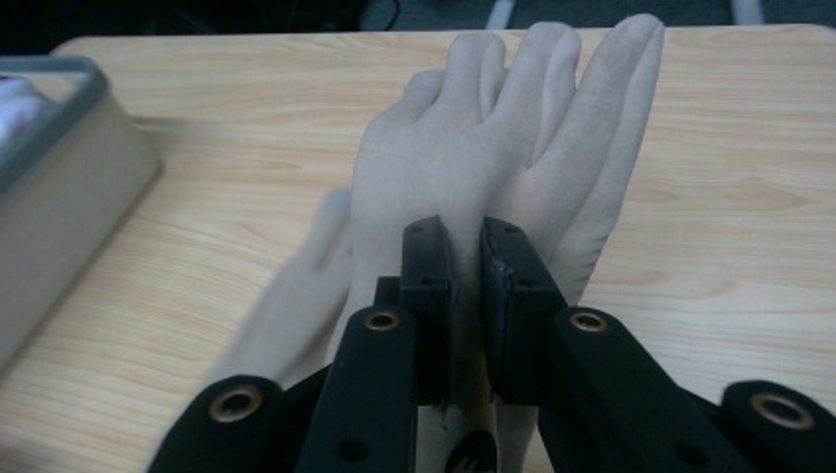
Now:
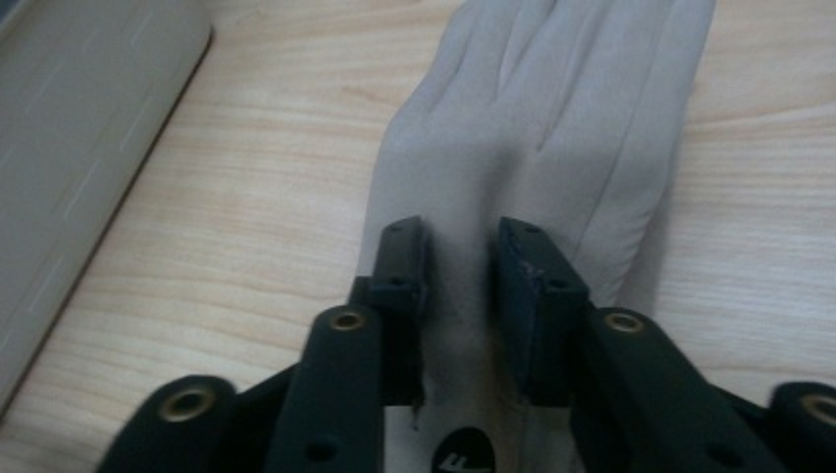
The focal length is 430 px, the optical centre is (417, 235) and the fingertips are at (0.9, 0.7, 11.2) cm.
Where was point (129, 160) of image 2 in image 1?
[83, 257]
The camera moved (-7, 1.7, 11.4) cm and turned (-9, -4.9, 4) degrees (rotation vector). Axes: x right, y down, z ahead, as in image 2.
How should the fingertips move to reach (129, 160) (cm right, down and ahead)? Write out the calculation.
Same point in image 1: (83, 257)
Lens distortion: small
Corrected for the turn = (83, 257) rotated by (9, 4.9, -4) degrees = (138, 211)
Shift in y = 211 − 160 = 51 px
Pixels from centre = 211 − 235 = -24 px
Depth = (focal length × move down − pixels from centre × move ahead) / shift = (430 × 1.7 − (-24) × 11.4) / 51 = (731 − (-273.6)) / 51 = 1004.6 / 51 = 19.7 cm
Right of the camera ≈ -13.4 cm
Down from the camera ≈ -3.5 cm
From the fingertips = (right, down, depth) − fingertips = (-13.4, -3.5, 19.7) − (0.9, 0.7, 11.2) = (-14.3, -4.2, 8.5) cm
Between the fingers? no
